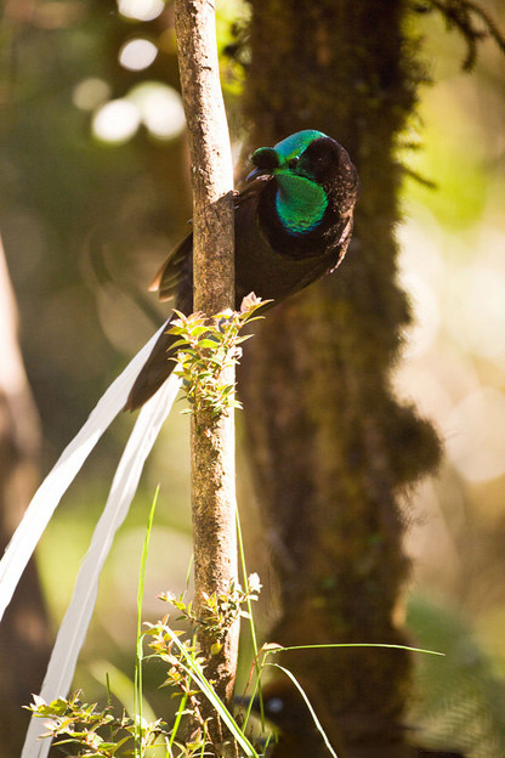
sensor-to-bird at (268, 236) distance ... 850 millimeters
